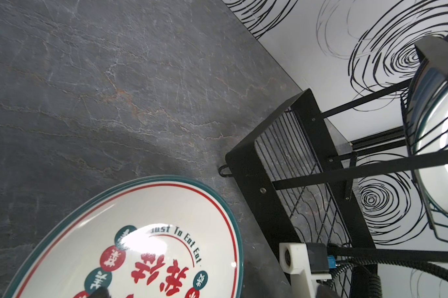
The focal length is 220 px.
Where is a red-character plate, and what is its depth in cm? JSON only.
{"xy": [150, 242], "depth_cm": 18.5}
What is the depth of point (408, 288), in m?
0.665
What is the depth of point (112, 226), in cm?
16.0
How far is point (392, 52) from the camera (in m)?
0.543
